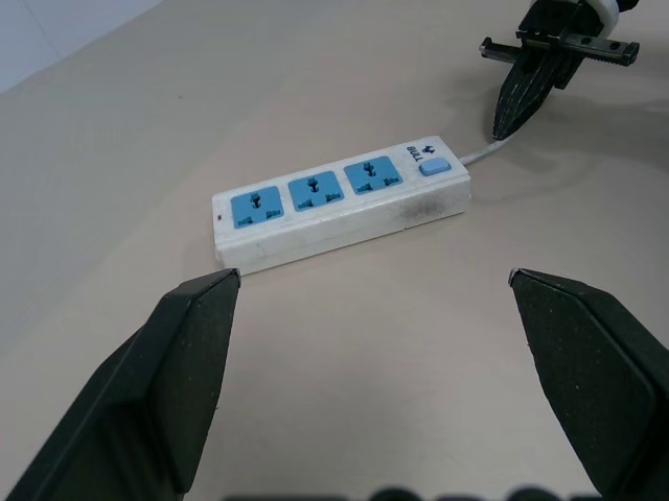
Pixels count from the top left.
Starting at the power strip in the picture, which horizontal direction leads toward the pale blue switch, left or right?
Right.

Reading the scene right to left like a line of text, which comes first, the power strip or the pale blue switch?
The pale blue switch.

